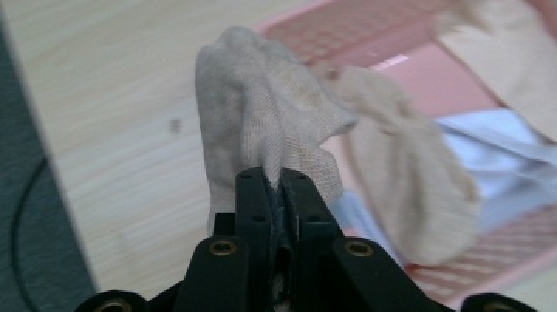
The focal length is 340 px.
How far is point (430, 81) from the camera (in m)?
0.301
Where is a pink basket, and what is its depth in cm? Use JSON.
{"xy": [365, 30], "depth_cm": 28.7}
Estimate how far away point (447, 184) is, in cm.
24.2
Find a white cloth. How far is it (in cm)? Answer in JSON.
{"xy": [517, 166], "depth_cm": 25.5}
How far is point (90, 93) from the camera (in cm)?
30.7
